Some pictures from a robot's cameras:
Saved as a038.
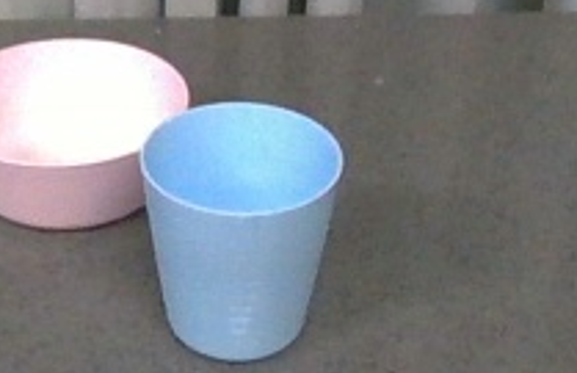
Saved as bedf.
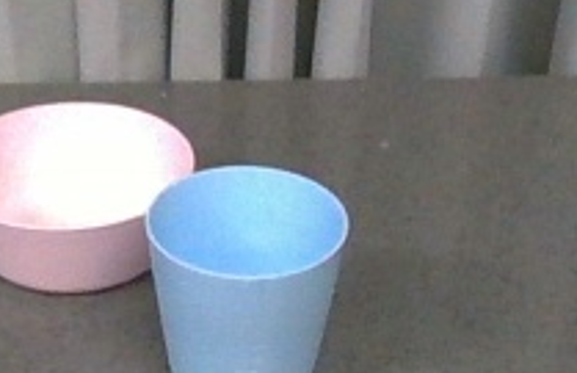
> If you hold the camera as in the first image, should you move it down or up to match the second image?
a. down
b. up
b. up
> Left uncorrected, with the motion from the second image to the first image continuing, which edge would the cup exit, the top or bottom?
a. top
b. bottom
a. top
